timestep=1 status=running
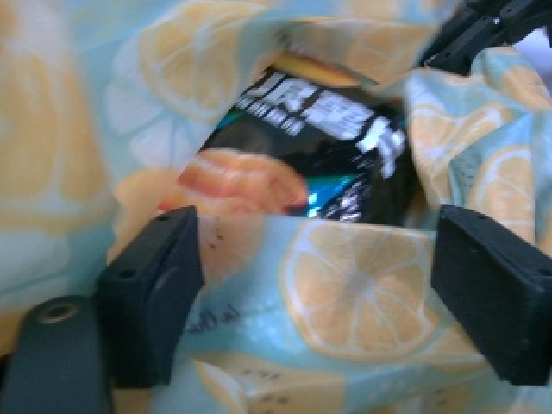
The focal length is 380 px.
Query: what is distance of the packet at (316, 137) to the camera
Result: Its depth is about 13.4 cm.
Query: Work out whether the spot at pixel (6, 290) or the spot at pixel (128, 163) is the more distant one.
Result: The spot at pixel (128, 163).
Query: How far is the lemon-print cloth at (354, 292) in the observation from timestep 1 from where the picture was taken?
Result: About 8.8 cm from the camera.
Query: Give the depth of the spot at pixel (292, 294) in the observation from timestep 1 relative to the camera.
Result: 8.6 cm or so.
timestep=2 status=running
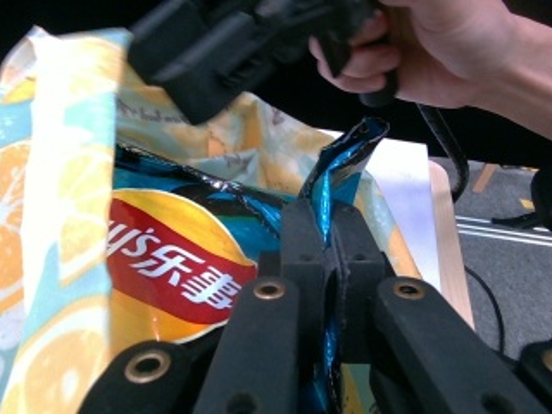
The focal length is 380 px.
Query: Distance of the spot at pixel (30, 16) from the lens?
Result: About 119.7 cm from the camera.
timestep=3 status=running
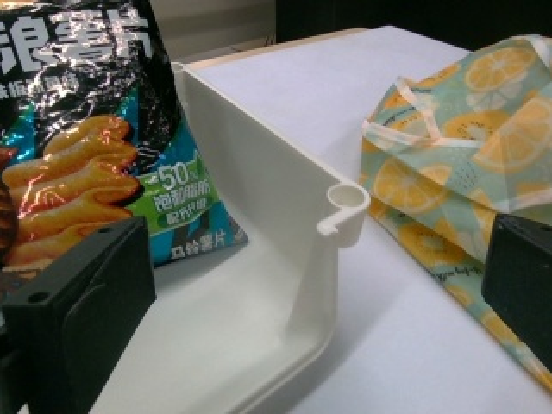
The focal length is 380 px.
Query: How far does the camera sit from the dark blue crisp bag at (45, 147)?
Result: Around 17.8 cm.
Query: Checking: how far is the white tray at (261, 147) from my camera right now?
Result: Roughly 21.7 cm.
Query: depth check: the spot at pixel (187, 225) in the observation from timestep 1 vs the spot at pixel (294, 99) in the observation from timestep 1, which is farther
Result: The spot at pixel (294, 99) in the observation from timestep 1 is deeper.
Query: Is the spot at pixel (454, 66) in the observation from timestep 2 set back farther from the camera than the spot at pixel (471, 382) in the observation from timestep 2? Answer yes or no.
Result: Yes.
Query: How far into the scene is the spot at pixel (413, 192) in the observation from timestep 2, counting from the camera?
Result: About 34.0 cm from the camera.
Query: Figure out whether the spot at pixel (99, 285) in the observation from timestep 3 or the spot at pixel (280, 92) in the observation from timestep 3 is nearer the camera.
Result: The spot at pixel (99, 285) in the observation from timestep 3, it seems.
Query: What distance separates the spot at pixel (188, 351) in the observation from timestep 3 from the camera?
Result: Maybe 19.7 cm.
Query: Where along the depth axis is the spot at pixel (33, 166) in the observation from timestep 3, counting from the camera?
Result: I'd say 17.7 cm.
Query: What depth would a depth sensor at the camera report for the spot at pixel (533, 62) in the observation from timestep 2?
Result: Approximately 20.3 cm.
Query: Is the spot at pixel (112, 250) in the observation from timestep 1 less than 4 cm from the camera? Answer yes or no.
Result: No.
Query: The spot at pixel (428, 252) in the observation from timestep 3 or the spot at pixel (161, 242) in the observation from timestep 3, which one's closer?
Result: The closer one is the spot at pixel (161, 242) in the observation from timestep 3.
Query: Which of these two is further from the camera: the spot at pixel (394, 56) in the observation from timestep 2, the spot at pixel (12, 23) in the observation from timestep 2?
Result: The spot at pixel (12, 23) in the observation from timestep 2.
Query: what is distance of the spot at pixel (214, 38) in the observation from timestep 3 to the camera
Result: 179.0 cm or so.
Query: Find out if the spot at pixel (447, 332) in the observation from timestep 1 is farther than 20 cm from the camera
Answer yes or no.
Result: No.
